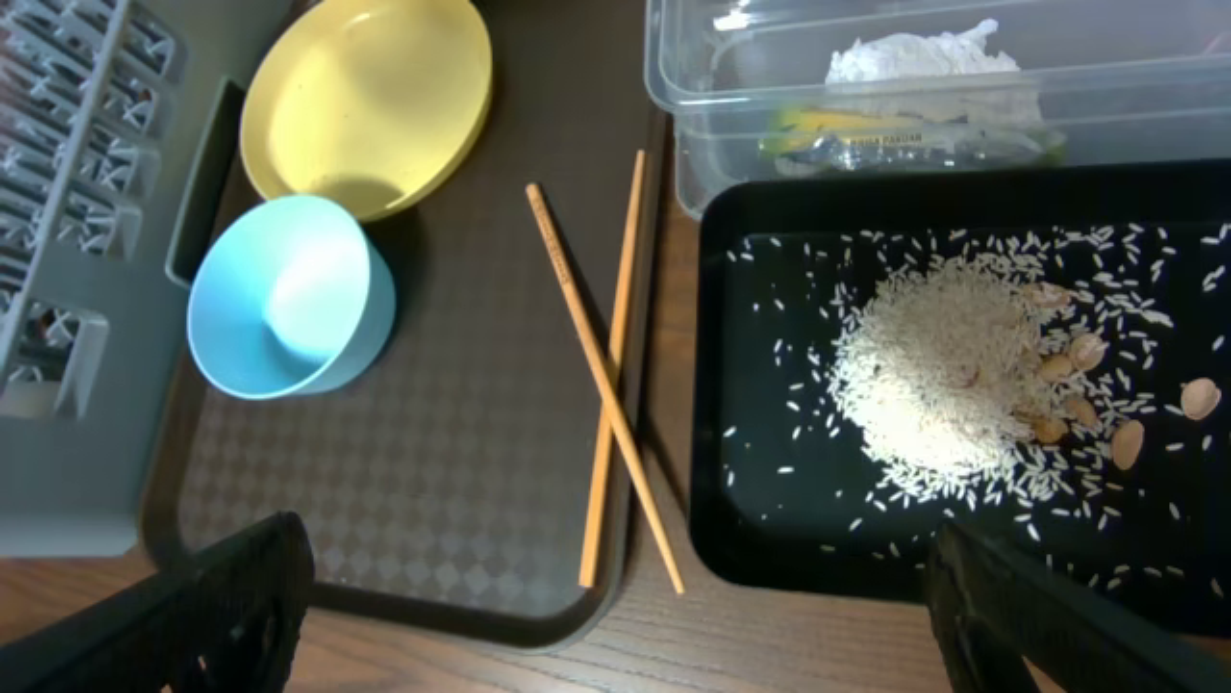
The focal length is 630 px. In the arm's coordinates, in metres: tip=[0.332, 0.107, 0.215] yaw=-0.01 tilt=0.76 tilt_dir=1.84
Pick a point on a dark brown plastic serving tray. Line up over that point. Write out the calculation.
Dark brown plastic serving tray: pixel (772, 518)
Where the gripper would land: (725, 547)
Gap right in the picture ≈ 0.023 m
Gap up in the picture ≈ 0.013 m
Picture right, in the arm's axes = (cos(yaw), sin(yaw)) = (cos(-0.01), sin(-0.01)) = (1.000, -0.010)
Picture up, in the arm's axes = (-sin(yaw), cos(yaw)) = (0.010, 1.000)
Move = gap right × picture right + gap up × picture up = 0.023 × (1.000, -0.010) + 0.013 × (0.010, 1.000) = (0.023, 0.013) m
New position = tip + move = (0.332, 0.107) + (0.023, 0.013) = (0.355, 0.120) m
Distance to move = √(0.023² + 0.013²) = 0.026 m
Lined up already (within 0.02 m)? 0.026 ≥ 0.02, so no
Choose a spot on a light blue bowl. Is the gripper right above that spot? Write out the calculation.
Light blue bowl: pixel (293, 299)
Where the gripper would land: (725, 547)
Gap right in the picture ≈ -0.263 m
Gap up in the picture ≈ 0.145 m
Picture right, in the arm's axes = (cos(yaw), sin(yaw)) = (cos(-0.01), sin(-0.01)) = (1.000, -0.010)
Picture up, in the arm's axes = (-sin(yaw), cos(yaw)) = (0.010, 1.000)
Move = gap right × picture right + gap up × picture up = -0.263 × (1.000, -0.010) + 0.145 × (0.010, 1.000) = (-0.262, 0.148) m
New position = tip + move = (0.332, 0.107) + (-0.262, 0.148) = (0.070, 0.255) m
Distance to move = √((-0.262)² + 0.148²) = 0.301 m
Lined up (within 0.02 m)? 0.301 ≥ 0.02, so no
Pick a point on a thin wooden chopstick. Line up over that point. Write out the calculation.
Thin wooden chopstick: pixel (597, 359)
Where the gripper would land: (725, 547)
Gap right in the picture ≈ -0.062 m
Gap up in the picture ≈ 0.094 m
Picture right, in the arm's axes = (cos(yaw), sin(yaw)) = (cos(-0.01), sin(-0.01)) = (1.000, -0.010)
Picture up, in the arm's axes = (-sin(yaw), cos(yaw)) = (0.010, 1.000)
Move = gap right × picture right + gap up × picture up = -0.062 × (1.000, -0.010) + 0.094 × (0.010, 1.000) = (-0.061, 0.095) m
New position = tip + move = (0.332, 0.107) + (-0.061, 0.095) = (0.271, 0.202) m
Distance to move = √((-0.061)² + 0.095²) = 0.113 m
Lined up already (within 0.02 m)? 0.113 ≥ 0.02, so no
